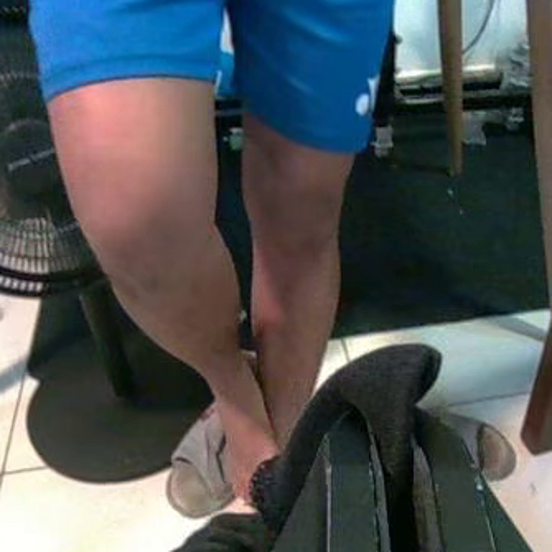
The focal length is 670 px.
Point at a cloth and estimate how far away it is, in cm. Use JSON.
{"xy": [112, 18], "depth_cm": 45.5}
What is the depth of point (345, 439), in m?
0.091
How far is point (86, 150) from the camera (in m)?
0.486
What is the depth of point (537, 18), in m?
0.811
